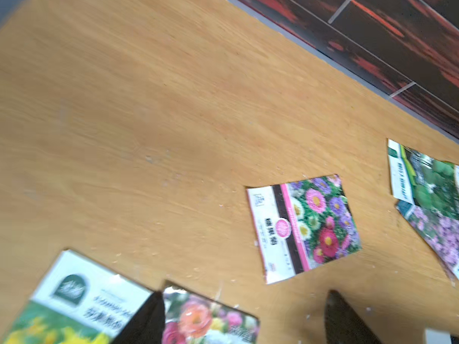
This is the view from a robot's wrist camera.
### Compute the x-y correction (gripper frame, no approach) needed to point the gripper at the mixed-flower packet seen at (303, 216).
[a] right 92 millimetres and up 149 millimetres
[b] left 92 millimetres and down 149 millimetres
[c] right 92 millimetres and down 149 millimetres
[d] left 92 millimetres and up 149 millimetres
c

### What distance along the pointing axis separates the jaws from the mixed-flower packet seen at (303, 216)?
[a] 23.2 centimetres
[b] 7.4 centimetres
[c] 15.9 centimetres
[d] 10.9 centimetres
a

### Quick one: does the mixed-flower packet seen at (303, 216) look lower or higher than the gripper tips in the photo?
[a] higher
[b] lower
a

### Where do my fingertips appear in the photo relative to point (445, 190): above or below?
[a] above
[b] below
b

